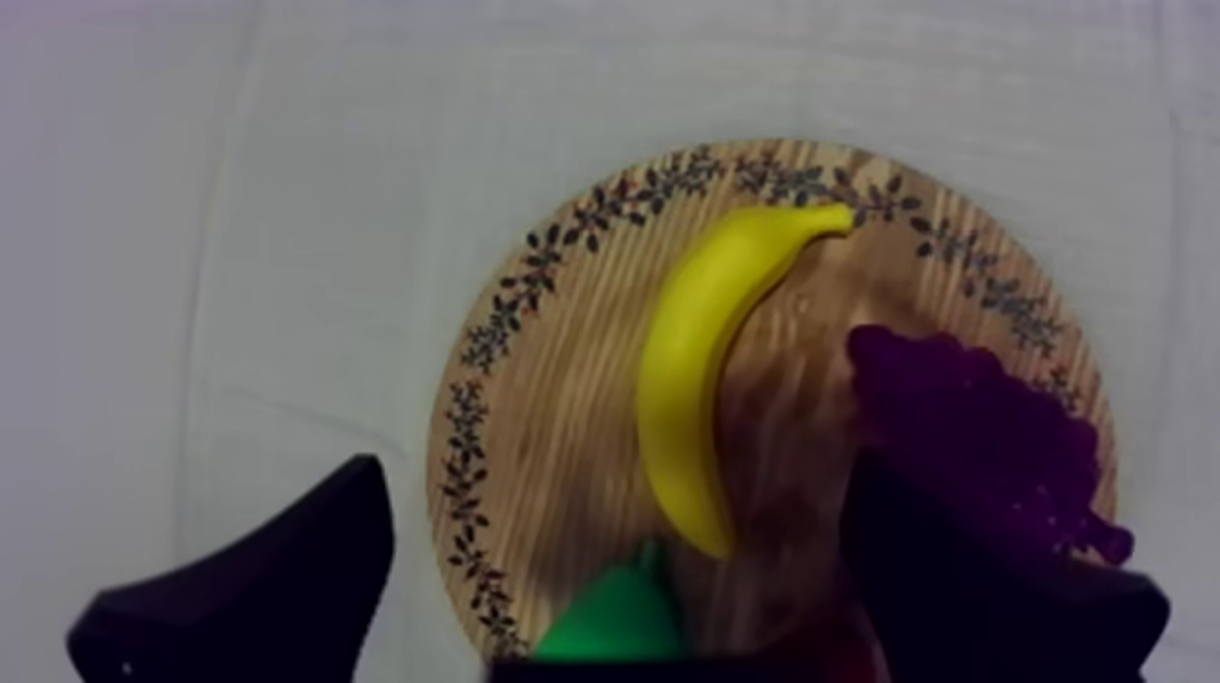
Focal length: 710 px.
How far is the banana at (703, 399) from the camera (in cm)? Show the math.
Real size ~ 13.4 cm
Opposite edges: (663, 511), (774, 208)
Size in the image = sqrt((774 - 663)**2 + (511 - 208)**2) = 323 px
Depth = focal length * real size / size in the image = 710 * 13.4 / 323 = 29.5 cm
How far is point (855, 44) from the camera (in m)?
0.29
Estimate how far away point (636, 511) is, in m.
0.32
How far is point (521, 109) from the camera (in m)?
0.34
